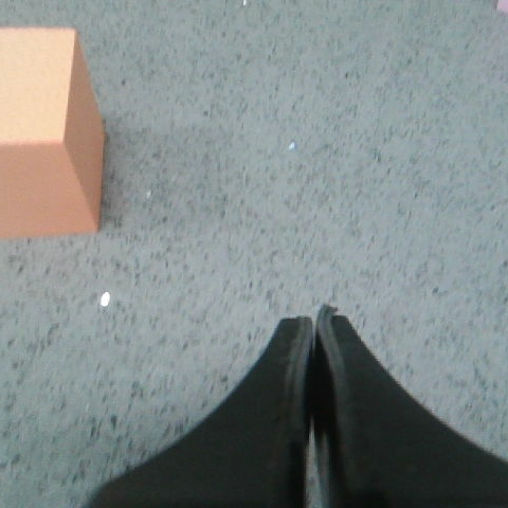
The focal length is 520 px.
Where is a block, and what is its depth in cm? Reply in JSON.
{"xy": [38, 122], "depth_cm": 18.8}
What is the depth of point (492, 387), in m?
0.221
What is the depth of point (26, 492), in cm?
17.9
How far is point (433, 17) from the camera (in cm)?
35.7
